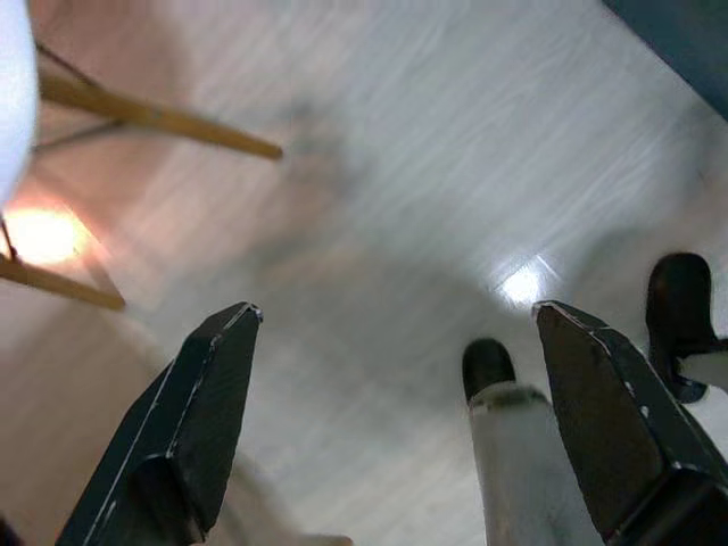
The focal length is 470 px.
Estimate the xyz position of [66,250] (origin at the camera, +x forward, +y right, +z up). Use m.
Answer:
(0.758, -0.497, 0.034)

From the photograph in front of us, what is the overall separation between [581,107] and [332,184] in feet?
1.143

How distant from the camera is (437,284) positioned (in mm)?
652

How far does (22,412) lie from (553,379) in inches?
39.90

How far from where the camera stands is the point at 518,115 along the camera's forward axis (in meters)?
0.619

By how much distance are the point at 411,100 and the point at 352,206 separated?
167mm

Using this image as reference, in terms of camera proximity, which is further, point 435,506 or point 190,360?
point 435,506

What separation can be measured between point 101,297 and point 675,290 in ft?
2.649

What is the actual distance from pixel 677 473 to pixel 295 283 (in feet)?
2.107

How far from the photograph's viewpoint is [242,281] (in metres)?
0.700

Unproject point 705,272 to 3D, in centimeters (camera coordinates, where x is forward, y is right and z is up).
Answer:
(59.5, 43.4, -0.1)

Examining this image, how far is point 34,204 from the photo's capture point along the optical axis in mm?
764

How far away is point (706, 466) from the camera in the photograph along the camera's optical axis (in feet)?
0.206

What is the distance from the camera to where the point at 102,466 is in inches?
2.50

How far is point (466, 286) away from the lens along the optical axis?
647mm

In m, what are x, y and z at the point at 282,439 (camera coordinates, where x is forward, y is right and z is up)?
(0.715, -0.133, -0.260)

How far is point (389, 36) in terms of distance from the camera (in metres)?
0.641

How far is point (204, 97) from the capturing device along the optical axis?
0.701m

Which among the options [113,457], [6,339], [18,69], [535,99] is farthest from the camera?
[6,339]

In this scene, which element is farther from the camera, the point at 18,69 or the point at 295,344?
the point at 295,344

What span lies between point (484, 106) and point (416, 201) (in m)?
0.156

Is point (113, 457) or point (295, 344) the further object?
point (295, 344)

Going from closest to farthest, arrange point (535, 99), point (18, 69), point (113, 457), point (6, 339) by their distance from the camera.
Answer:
1. point (113, 457)
2. point (18, 69)
3. point (535, 99)
4. point (6, 339)
